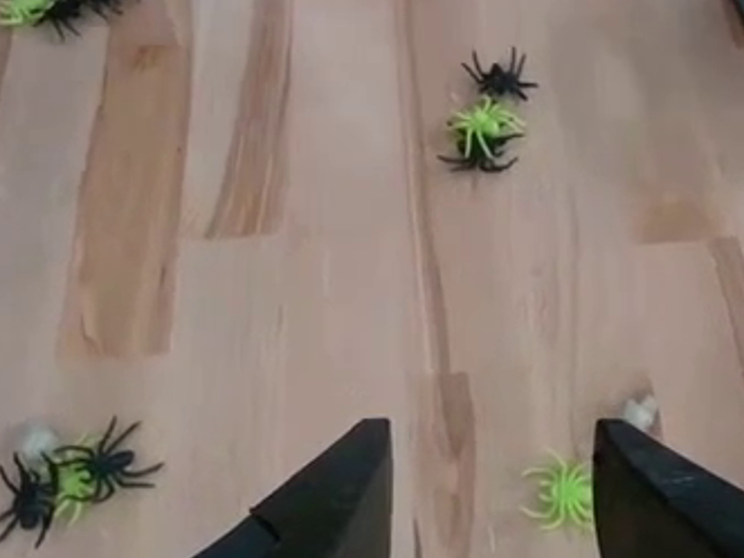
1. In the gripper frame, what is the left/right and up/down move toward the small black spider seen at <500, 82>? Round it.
Move the gripper 0.02 meters to the right and 0.05 meters up.
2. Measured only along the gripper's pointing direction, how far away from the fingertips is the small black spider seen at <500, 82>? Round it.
Looks like 0.24 meters.
